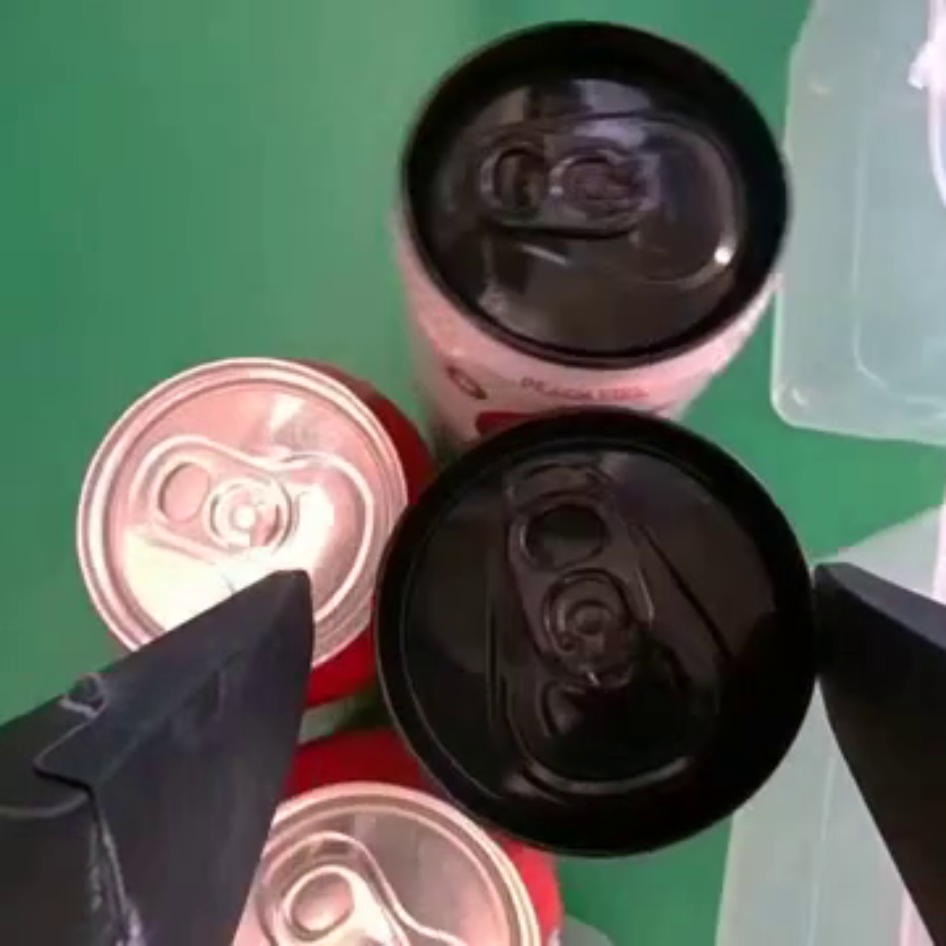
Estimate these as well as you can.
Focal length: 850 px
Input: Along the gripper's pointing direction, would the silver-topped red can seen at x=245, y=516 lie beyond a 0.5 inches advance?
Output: Yes.
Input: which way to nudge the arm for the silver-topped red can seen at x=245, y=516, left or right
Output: Left.
